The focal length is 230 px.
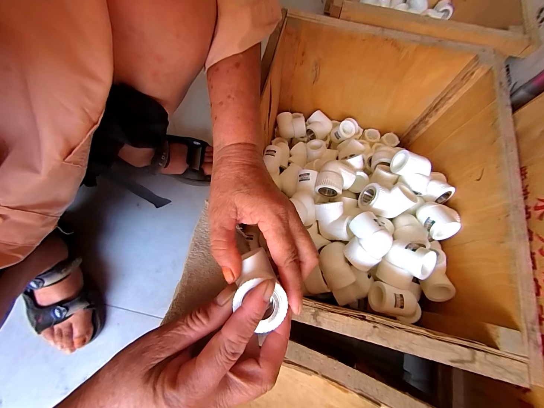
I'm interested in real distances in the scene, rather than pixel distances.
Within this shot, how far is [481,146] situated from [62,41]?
0.45 m

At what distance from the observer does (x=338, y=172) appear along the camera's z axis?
0.35m

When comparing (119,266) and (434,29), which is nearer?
(434,29)

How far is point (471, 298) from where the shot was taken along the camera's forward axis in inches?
11.08

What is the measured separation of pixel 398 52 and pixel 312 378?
0.57 m

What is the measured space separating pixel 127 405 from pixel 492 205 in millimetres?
407

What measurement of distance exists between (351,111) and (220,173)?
1.335 ft

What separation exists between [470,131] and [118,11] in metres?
0.44

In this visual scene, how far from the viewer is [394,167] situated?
35.0 cm

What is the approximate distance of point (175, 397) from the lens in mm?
136

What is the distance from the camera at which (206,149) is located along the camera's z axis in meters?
0.52

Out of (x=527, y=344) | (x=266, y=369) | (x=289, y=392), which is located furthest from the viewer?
(x=289, y=392)

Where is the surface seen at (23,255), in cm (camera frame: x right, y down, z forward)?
(-18.2, 3.7, 16.9)

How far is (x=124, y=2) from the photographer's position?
0.431 ft

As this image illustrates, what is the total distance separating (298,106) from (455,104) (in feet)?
0.94

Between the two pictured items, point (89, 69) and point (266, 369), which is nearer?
point (89, 69)

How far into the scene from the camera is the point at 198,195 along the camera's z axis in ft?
1.73

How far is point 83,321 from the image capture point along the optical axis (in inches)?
16.15

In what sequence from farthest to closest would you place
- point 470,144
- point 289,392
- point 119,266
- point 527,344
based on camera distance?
1. point 119,266
2. point 289,392
3. point 470,144
4. point 527,344

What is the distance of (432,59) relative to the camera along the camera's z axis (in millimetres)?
362

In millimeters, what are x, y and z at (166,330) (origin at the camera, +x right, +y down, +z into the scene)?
(-74, 89, 163)

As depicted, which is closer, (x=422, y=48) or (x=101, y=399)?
(x=101, y=399)

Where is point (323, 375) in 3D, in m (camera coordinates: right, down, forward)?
(0.046, 0.153, 0.206)
